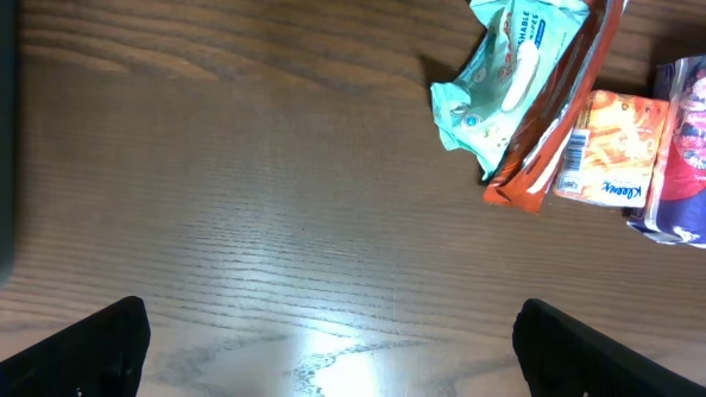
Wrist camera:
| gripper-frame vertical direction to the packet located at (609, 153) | Down. |
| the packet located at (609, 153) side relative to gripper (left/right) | Right. |
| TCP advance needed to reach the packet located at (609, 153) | 6.5 inches. |
